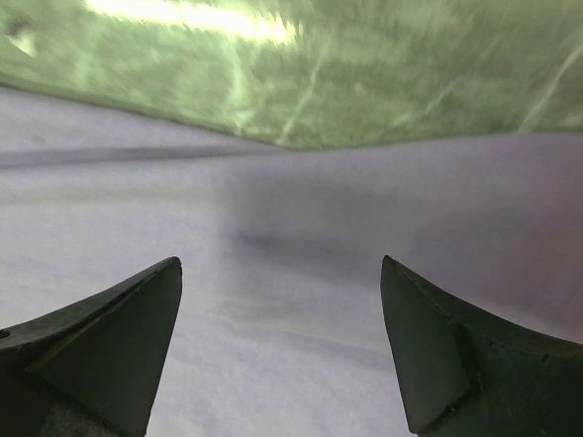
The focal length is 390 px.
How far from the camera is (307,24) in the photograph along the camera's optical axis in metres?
0.14

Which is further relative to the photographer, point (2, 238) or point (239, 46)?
point (2, 238)

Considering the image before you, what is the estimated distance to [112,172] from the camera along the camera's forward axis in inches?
6.87

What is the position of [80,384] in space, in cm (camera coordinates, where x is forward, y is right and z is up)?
(7.9, -4.3, -3.4)

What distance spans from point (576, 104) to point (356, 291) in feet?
0.36

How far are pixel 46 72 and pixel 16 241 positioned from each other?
0.09 metres

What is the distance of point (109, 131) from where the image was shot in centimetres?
16.8

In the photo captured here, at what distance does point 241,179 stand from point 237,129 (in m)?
0.02

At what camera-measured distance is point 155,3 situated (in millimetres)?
146

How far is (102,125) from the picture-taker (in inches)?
6.58

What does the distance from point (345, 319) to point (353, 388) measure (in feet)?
0.14

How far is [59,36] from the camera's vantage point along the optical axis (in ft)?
0.51

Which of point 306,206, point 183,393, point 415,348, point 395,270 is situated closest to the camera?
point 415,348

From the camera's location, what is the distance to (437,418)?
89 millimetres

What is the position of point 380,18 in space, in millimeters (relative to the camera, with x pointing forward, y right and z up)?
(136, 31, 71)

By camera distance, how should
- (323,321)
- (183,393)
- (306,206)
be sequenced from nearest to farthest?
(306,206) → (323,321) → (183,393)

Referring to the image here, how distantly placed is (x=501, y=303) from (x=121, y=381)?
0.15 meters

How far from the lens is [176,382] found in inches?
8.55

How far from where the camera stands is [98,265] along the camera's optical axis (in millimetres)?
194

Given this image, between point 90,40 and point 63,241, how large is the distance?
97mm

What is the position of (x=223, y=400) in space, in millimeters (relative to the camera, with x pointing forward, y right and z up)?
(217, -38, -102)

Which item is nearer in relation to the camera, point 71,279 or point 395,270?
point 395,270

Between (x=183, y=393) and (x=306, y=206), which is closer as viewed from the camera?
(x=306, y=206)
